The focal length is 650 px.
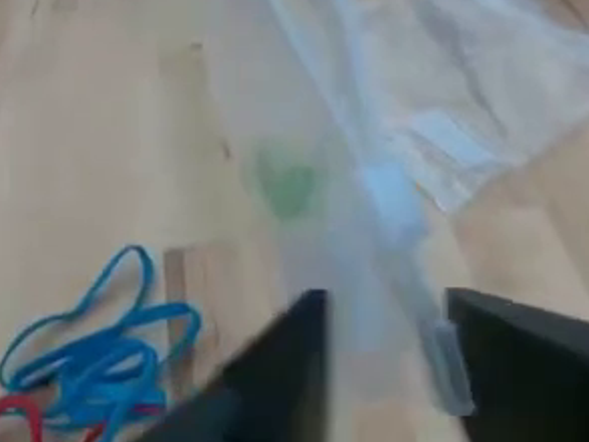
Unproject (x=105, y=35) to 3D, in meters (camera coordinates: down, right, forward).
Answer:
(-0.119, -0.120, 0.417)

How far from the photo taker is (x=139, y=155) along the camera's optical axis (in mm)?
344

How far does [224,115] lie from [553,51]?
0.192 m

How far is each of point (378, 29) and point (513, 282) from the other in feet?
0.634

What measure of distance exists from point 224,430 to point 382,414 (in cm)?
19.4

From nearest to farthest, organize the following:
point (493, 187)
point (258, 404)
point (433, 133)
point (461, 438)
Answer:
1. point (258, 404)
2. point (461, 438)
3. point (493, 187)
4. point (433, 133)

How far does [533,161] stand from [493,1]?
13.8 centimetres

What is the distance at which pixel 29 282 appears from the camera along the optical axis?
11.71 inches

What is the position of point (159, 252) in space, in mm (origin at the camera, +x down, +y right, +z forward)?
(14, -61, 302)

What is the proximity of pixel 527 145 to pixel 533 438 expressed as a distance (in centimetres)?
27.9

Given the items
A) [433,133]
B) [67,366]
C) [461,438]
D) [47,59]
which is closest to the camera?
[461,438]

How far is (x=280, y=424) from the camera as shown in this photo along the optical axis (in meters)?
0.064

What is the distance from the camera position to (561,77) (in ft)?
1.149

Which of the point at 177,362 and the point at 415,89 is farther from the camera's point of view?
the point at 415,89

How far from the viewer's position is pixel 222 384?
72 millimetres

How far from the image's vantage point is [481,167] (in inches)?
12.46

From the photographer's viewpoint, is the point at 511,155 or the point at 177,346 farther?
the point at 511,155

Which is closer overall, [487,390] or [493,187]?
[487,390]

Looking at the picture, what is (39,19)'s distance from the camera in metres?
0.435

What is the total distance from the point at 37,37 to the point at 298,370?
0.406 meters

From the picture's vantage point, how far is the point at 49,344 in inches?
10.84

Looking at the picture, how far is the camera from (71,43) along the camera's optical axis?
41.5 cm

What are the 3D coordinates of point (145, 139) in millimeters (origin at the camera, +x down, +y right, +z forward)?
(-44, -79, 351)
